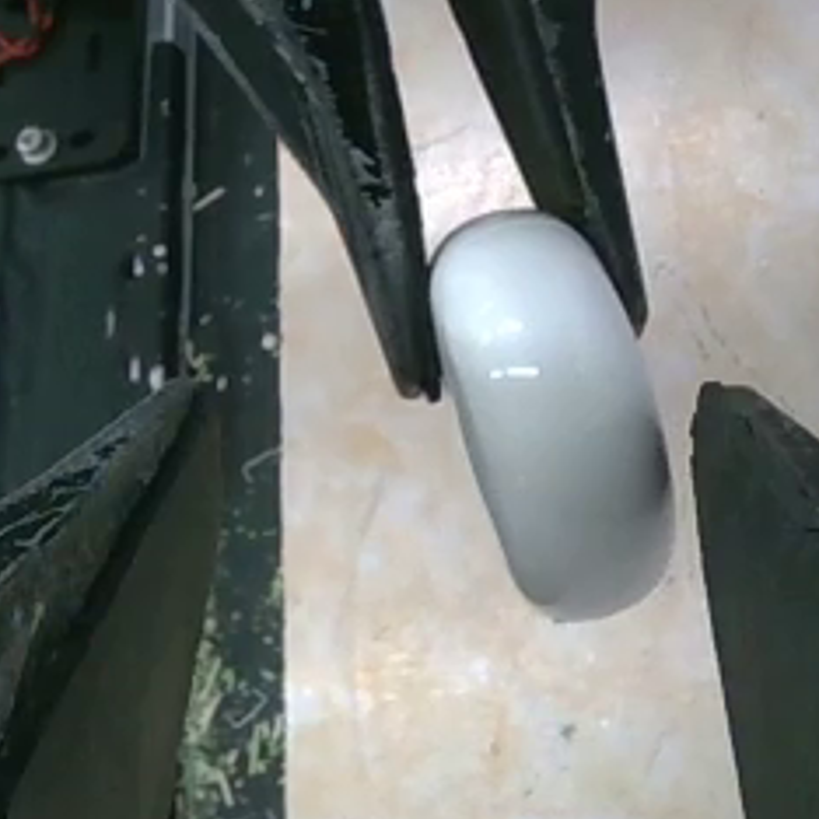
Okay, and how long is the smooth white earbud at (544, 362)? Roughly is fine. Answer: I'd say 0.05 meters.
